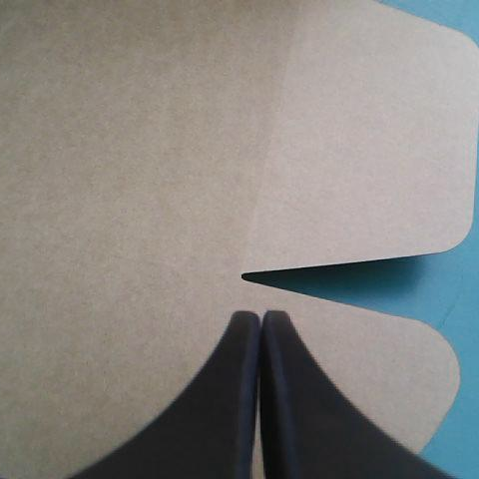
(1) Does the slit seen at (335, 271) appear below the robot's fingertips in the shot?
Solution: No.
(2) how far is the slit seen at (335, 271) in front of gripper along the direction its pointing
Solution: The slit seen at (335, 271): 11.4 cm.
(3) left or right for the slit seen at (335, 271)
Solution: The answer is right.
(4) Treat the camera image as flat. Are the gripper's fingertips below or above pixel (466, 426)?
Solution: The gripper's fingertips appear above pixel (466, 426) in the camera image.
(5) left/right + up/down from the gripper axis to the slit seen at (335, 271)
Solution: Shift 3.8 cm to the right and 3.8 cm down.
